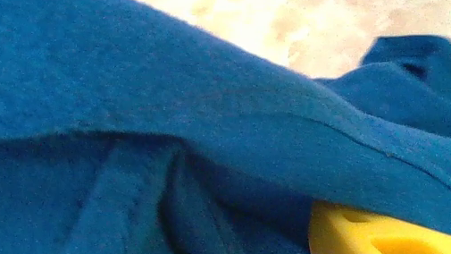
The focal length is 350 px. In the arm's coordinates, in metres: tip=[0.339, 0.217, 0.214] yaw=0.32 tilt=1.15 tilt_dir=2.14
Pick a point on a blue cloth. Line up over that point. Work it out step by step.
Blue cloth: pixel (119, 153)
Spot straight below the gripper: (216, 218)
Gap right in the picture ≈ 0.001 m
Gap up in the picture ≈ 0.002 m
Picture right, in the arm's axes = (cos(yaw), sin(yaw)) = (cos(0.32), sin(0.32)) = (0.949, 0.315)
Picture up, in the arm's axes = (-sin(yaw), cos(yaw)) = (-0.315, 0.949)
Move = gap right × picture right + gap up × picture up = 0.001 × (0.949, 0.315) + 0.002 × (-0.315, 0.949) = (0.000, 0.002) m
New position = tip + move = (0.339, 0.217) + (0.000, 0.002) = (0.339, 0.219) m
Distance to move = √(0.000² + 0.002²) = 0.002 m
Lined up before moving (within 0.02 m)? 0.002 < 0.02, so yes
